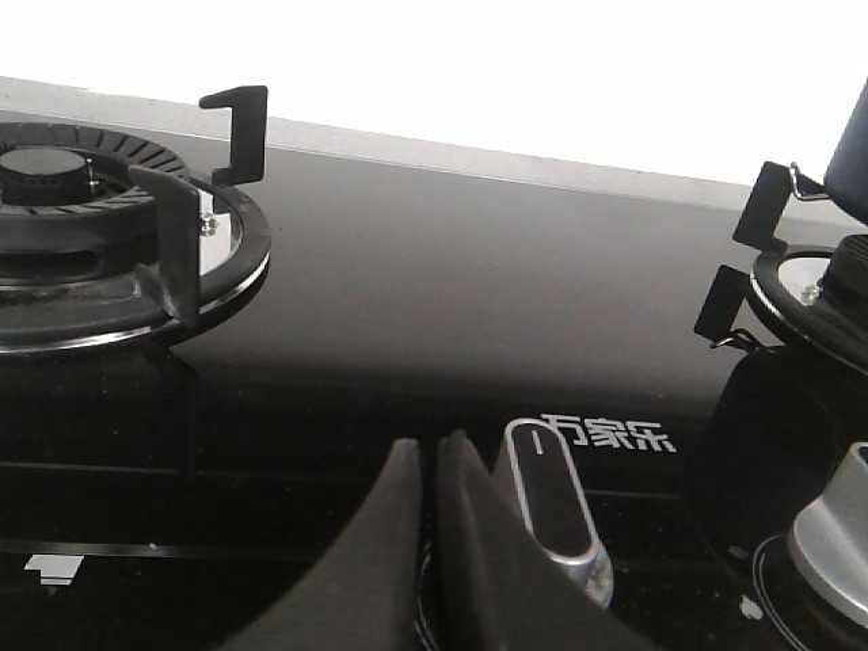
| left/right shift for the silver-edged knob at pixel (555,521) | 3cm right |
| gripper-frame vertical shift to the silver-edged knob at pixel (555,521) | 3cm down |
